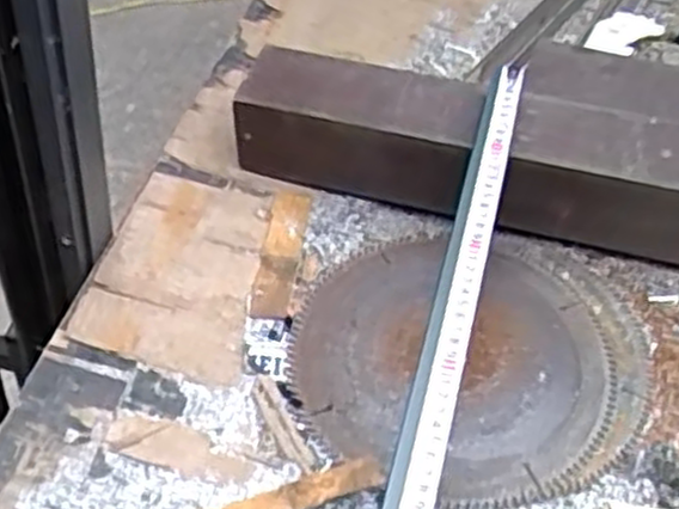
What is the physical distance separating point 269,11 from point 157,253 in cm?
33.8

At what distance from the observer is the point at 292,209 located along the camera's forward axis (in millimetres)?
772

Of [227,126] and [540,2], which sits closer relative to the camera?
[227,126]

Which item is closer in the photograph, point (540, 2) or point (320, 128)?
point (320, 128)

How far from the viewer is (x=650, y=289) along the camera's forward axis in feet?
2.403

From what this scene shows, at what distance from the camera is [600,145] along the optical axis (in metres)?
0.709

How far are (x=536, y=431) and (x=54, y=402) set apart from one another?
0.343 metres

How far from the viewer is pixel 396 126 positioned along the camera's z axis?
71.9 centimetres

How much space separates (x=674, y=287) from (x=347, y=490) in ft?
1.083

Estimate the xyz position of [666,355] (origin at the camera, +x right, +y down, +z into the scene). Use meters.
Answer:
(0.253, 0.078, 0.688)

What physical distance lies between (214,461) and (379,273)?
0.210m

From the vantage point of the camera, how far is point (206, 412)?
2.122 feet

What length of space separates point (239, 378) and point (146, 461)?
0.092 m

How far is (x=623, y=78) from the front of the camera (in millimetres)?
796

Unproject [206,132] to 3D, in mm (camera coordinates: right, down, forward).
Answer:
(-121, -111, 816)

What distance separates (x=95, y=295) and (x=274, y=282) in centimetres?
13.9

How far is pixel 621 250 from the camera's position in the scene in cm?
74.5

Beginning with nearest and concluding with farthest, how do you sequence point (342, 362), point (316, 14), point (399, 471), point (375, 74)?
point (399, 471)
point (342, 362)
point (375, 74)
point (316, 14)

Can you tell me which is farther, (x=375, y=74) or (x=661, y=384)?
(x=375, y=74)

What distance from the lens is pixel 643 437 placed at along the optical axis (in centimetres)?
64.2

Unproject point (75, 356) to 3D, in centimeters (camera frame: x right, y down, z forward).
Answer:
(-19.3, 7.5, 65.9)

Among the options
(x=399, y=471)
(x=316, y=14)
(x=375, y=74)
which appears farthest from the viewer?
(x=316, y=14)

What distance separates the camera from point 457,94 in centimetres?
73.6
